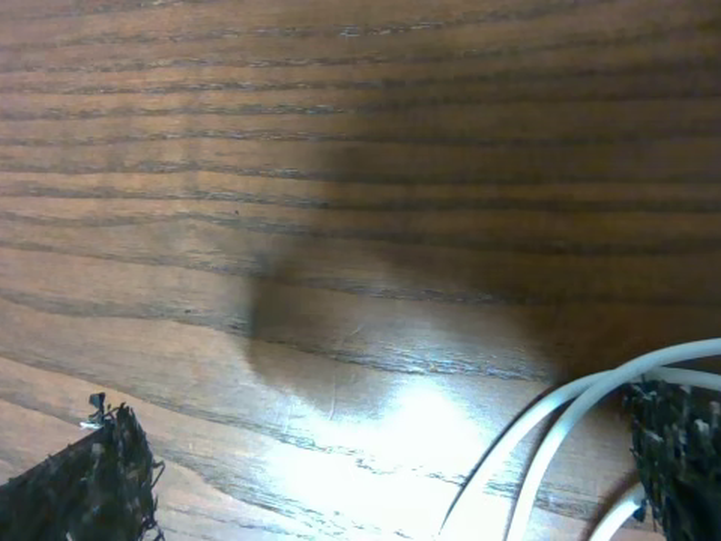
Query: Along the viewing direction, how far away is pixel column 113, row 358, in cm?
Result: I'd estimate 13.6 centimetres.
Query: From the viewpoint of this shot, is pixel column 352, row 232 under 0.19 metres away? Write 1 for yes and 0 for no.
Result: 1
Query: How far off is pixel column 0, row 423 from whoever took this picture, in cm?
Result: Roughly 15.3 centimetres from the viewpoint.
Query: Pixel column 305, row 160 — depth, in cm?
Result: Close to 11.0 centimetres.
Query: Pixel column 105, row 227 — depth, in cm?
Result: That's 13.0 centimetres.
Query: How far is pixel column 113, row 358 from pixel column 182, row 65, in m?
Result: Roughly 0.080 metres.
